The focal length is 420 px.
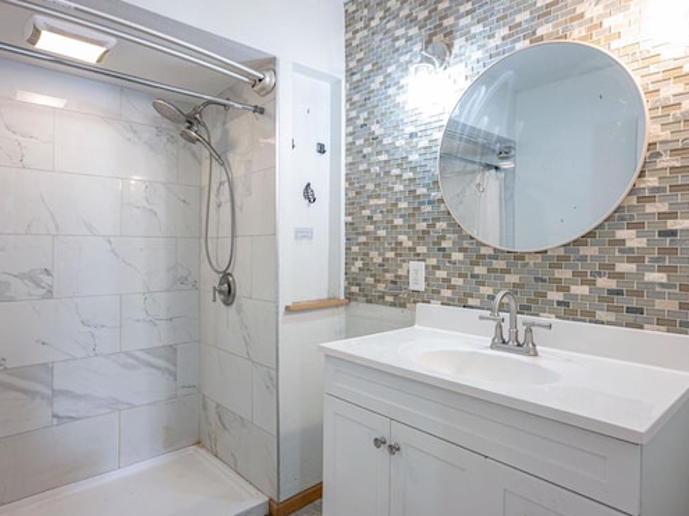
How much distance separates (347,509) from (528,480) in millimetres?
658

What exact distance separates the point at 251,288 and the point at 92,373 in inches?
36.0

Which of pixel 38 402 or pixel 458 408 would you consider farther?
pixel 38 402

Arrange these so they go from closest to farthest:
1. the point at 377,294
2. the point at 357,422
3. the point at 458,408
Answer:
the point at 458,408, the point at 357,422, the point at 377,294

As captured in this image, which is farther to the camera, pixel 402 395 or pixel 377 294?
pixel 377 294

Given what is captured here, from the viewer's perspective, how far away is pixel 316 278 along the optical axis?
2.05 metres

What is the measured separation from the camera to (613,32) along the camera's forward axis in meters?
1.26

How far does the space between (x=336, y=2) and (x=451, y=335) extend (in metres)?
1.67

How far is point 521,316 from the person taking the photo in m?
1.46

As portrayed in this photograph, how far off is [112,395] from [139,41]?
5.62ft

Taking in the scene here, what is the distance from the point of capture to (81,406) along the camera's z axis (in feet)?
6.75

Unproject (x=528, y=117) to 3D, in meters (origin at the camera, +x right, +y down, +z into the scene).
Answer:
(0.63, -0.49, 1.46)

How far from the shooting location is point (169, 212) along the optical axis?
2315 mm

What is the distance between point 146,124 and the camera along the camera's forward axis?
2.22m

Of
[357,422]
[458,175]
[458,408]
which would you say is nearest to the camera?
[458,408]

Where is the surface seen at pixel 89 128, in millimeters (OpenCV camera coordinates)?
(-1267, -644, 2037)

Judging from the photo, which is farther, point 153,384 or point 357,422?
point 153,384

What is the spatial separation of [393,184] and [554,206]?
0.69 metres

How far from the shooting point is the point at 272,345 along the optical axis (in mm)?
1897

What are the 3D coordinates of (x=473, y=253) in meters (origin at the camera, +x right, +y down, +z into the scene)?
(0.48, -0.02, 1.60)

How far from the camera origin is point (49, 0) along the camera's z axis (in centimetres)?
116

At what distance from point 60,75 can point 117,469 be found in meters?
1.98

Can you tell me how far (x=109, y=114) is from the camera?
82.4 inches
